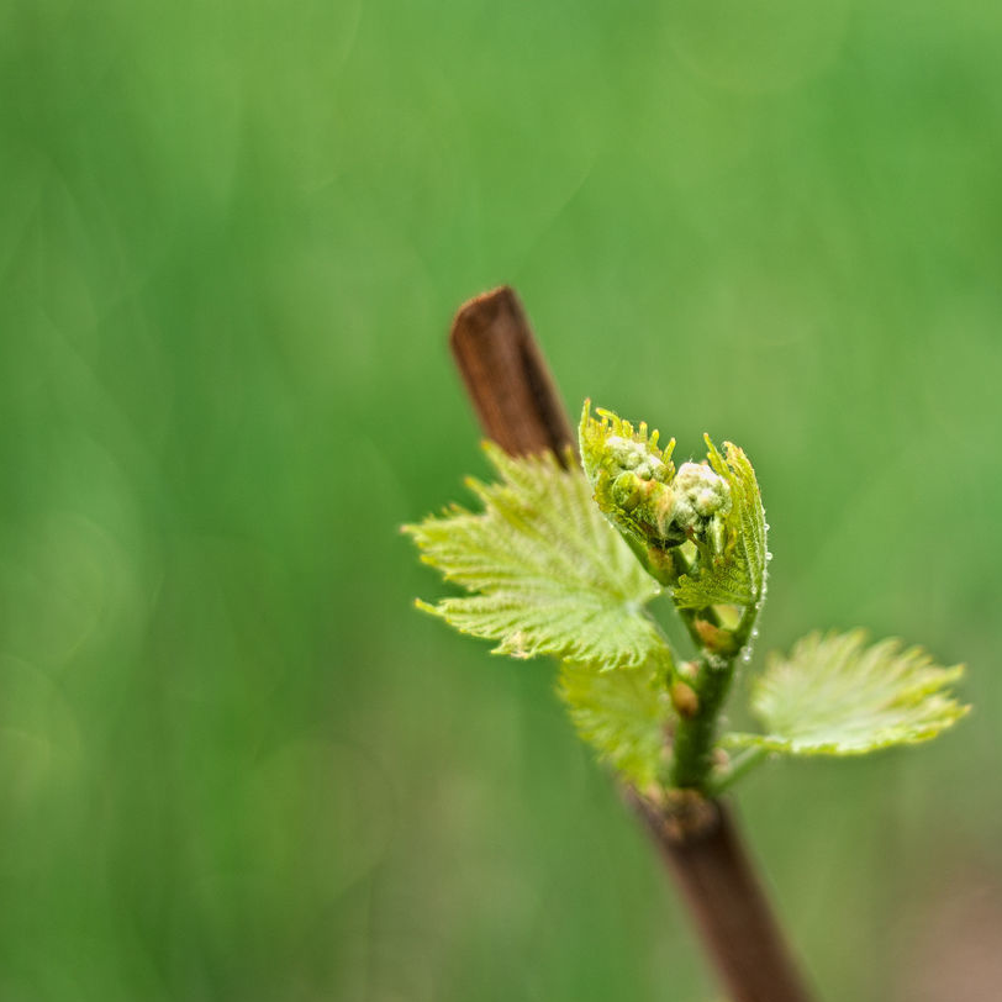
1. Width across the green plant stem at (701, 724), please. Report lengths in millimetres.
3 mm
